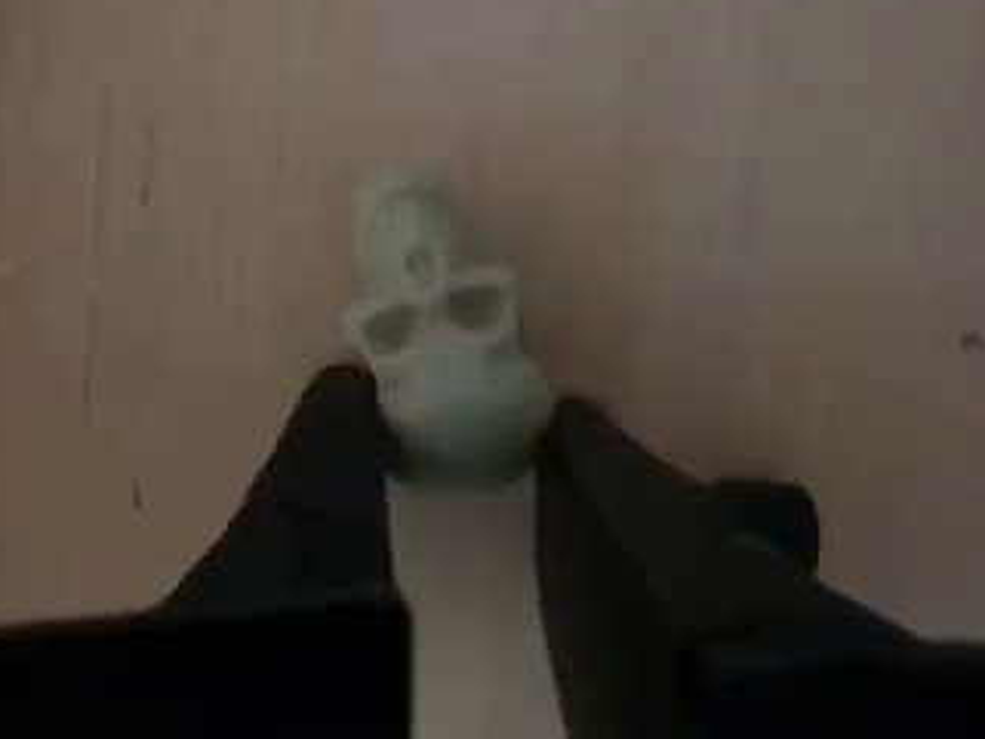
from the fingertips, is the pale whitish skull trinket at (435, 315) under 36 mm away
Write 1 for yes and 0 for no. 1
